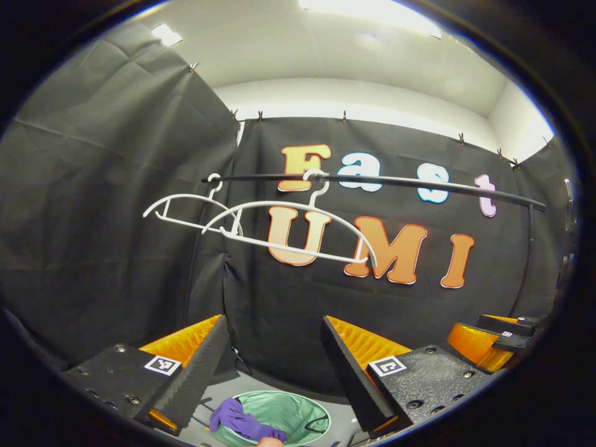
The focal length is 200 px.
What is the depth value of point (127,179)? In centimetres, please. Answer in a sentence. Relative to the camera, point (127,179) sits at a depth of 45.0 cm.
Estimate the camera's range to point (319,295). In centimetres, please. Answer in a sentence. Point (319,295) sits 85.5 cm from the camera.
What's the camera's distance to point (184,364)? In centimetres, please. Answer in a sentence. Point (184,364) sits 6.8 cm from the camera.
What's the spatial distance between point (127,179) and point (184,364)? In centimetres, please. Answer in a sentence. Measured point to point, point (127,179) and point (184,364) are 66.7 cm apart.
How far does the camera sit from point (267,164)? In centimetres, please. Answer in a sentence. The distance from the camera to point (267,164) is 104.8 cm.
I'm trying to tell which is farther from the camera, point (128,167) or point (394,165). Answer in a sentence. In this photo, of point (128,167) and point (394,165), the more distant one is point (394,165).
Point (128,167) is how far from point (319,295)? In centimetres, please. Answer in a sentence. The straight-line distance between point (319,295) and point (128,167) is 96.5 cm.
